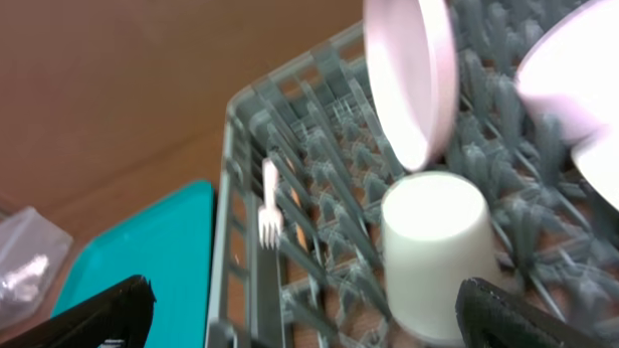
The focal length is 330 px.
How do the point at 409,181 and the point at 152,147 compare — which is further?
the point at 152,147

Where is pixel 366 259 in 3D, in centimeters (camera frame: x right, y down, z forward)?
(5.2, 7.9, 29.9)

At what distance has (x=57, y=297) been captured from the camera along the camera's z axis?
54.4 cm

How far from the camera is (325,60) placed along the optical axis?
44.3 centimetres

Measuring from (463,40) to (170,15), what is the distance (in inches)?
17.84

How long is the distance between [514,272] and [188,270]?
0.367 m

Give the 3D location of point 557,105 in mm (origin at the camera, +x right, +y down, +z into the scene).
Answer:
(176, -49, 232)

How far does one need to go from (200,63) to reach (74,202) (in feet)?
1.696

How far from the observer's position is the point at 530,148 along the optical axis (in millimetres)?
293

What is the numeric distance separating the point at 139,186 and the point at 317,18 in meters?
0.488

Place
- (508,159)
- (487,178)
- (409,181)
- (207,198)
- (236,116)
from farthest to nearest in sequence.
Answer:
(207,198) > (236,116) > (508,159) > (487,178) > (409,181)

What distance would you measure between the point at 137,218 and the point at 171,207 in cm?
7.0

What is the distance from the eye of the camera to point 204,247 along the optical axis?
1.452ft

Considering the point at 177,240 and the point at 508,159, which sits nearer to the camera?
the point at 508,159

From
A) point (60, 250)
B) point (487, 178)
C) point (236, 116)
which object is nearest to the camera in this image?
point (487, 178)

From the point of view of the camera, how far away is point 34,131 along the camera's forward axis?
26.36 inches

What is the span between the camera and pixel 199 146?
66.7cm

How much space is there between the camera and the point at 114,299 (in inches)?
3.00

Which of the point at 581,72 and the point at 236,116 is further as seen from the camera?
the point at 236,116

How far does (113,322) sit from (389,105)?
34.0 cm

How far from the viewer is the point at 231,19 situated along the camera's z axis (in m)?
0.543

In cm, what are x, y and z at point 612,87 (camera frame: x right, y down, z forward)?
(19.2, -5.5, 20.8)

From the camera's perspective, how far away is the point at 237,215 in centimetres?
35.2
